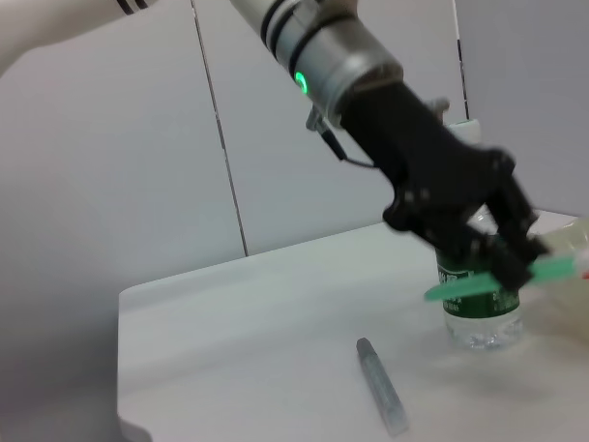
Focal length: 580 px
I'd like the distance from the camera to the bottle at (482, 315). Measure in millimeters.

459 mm from the camera.

the point at (459, 248) or the point at (545, 107) nearer to camera

The nearer one is the point at (459, 248).

In terms of distance to the camera, which is greater: the point at (4, 268) or the point at (430, 365)?

It's the point at (4, 268).

Find the depth of the point at (274, 91). Measure in millimeters.

About 879 mm.

Say the depth of the point at (32, 395). Measure in millimeters.

Its depth is about 856 mm.

